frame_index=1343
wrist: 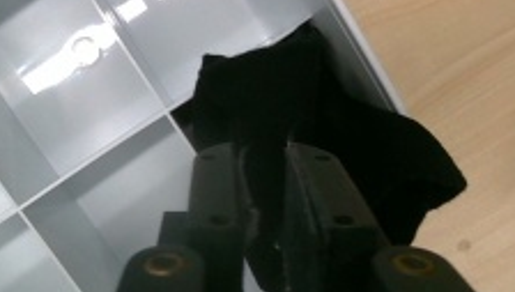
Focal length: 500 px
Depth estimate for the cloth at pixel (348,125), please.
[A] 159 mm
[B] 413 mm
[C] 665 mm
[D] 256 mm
[A]
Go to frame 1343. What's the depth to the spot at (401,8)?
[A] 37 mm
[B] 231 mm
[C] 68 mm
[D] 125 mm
[B]
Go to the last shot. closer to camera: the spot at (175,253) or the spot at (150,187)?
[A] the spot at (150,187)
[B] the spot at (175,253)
[B]
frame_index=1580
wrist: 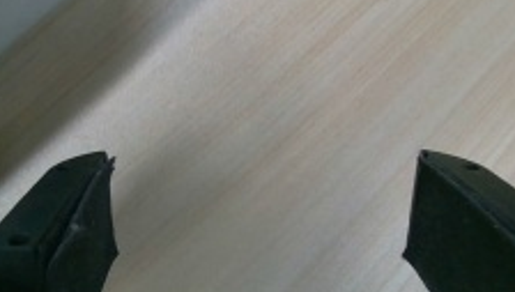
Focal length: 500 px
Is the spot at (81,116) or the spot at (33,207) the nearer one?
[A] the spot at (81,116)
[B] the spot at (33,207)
[B]
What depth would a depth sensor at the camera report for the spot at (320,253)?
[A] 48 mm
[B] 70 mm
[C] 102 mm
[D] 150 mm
[D]
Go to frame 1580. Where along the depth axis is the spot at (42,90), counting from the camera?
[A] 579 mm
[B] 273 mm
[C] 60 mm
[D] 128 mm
[D]
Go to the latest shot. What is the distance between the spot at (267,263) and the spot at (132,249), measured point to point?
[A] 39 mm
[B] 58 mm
[A]
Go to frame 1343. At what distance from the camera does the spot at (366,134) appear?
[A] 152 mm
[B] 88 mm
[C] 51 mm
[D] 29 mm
[A]
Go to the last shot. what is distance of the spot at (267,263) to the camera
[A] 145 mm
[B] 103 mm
[A]
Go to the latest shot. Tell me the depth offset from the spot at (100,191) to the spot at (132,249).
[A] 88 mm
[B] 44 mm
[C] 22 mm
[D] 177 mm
[B]
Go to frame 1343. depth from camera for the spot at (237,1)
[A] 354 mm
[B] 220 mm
[B]
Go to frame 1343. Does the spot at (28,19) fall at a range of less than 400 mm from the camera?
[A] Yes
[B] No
[A]
